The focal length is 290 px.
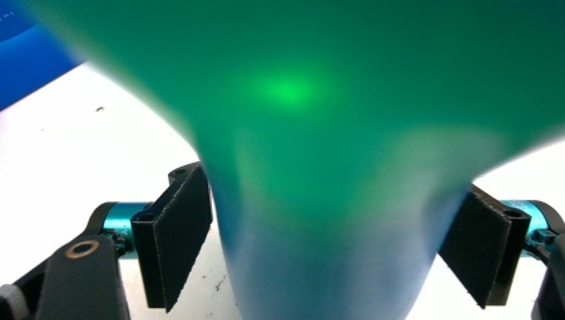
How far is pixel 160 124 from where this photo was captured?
0.731 ft

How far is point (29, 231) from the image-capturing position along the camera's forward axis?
6.58 inches

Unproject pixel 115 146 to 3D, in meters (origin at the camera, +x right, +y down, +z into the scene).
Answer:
(-0.122, -0.010, 0.210)

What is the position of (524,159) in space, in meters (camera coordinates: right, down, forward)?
(0.153, 0.000, 0.182)

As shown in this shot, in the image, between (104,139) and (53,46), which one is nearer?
(104,139)

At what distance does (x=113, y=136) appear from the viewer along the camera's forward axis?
0.711ft

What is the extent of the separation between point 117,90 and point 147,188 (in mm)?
124

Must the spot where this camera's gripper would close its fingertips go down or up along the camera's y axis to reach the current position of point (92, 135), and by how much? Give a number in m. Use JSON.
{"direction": "up", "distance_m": 0.025}

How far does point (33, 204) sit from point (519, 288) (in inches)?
10.65

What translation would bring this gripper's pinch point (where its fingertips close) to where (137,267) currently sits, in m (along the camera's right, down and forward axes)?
(-0.084, 0.050, 0.037)

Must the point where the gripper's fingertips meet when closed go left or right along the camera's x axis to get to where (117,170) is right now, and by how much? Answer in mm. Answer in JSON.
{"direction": "left", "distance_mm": 120}

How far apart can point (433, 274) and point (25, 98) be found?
0.343m

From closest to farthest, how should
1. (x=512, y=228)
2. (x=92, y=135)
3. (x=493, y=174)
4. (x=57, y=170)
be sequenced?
(x=512, y=228), (x=493, y=174), (x=57, y=170), (x=92, y=135)

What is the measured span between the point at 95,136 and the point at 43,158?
0.036 metres

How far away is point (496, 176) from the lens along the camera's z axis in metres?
0.174

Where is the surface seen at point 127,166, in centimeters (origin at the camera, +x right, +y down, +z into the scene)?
(-10.5, 0.4, 19.7)

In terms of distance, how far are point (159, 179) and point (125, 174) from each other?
0.025m

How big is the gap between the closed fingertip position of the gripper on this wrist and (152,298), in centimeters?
6.5

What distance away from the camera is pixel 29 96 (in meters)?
0.258

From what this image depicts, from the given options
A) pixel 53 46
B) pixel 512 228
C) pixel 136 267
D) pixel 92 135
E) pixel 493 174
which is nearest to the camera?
pixel 512 228

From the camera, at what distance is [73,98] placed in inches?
9.96

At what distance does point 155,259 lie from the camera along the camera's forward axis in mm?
65

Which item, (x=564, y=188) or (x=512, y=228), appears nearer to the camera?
(x=512, y=228)

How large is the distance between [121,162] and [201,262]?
99 millimetres

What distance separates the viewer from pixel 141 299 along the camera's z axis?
5.49 inches

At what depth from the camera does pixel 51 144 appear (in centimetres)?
21.5

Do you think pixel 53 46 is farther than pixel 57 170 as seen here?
Yes
